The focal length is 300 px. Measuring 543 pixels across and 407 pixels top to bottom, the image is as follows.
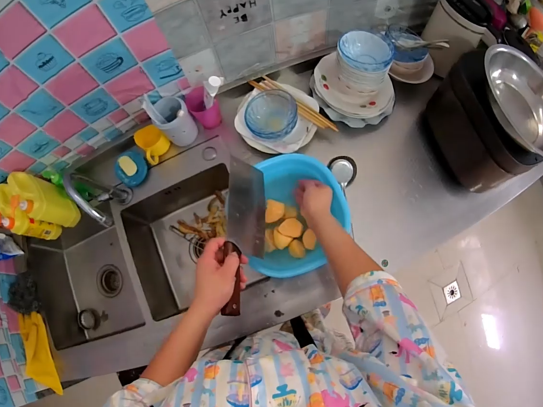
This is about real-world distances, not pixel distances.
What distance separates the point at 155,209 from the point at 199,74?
0.46m

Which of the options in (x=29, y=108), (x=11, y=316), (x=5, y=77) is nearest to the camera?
(x=5, y=77)

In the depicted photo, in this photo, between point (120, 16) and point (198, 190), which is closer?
point (120, 16)

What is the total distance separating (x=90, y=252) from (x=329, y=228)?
0.85 m

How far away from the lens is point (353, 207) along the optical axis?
69.2 cm

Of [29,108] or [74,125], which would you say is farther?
[74,125]

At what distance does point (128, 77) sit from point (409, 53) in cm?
71.6

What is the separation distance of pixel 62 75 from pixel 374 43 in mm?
670

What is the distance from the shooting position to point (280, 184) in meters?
0.65

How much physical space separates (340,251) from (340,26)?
0.59 m

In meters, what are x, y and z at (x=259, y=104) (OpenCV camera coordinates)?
(-0.025, -0.240, 0.688)

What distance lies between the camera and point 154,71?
582mm

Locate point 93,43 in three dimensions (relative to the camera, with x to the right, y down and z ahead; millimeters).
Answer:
(-321, -309, 419)

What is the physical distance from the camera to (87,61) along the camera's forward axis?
0.44m

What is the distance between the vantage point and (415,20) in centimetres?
75.0

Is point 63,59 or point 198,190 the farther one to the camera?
point 198,190

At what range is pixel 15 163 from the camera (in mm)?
595

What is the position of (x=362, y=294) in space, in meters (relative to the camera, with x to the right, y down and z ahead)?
(0.131, 0.126, 0.388)

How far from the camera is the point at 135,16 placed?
0.41 metres

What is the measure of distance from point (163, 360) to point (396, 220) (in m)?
0.60

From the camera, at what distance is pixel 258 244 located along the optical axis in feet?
1.78

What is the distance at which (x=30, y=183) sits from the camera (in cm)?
53.9

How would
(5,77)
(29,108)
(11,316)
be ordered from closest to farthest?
(5,77)
(29,108)
(11,316)
